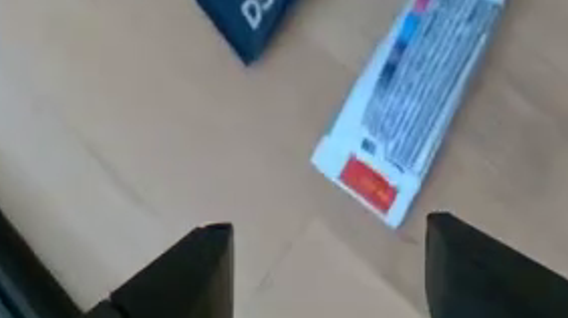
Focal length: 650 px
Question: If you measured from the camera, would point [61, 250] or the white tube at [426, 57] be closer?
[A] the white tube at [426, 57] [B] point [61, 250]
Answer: [A] the white tube at [426, 57]

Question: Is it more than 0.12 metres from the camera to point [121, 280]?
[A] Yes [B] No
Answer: [A] Yes

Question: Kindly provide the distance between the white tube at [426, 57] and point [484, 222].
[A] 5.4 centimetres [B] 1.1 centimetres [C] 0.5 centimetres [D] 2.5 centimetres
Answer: [A] 5.4 centimetres

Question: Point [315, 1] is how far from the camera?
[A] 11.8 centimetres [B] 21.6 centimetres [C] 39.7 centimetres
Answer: [B] 21.6 centimetres

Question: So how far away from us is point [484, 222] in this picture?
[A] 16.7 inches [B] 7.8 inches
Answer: [B] 7.8 inches

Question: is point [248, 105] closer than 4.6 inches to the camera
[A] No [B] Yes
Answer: [A] No

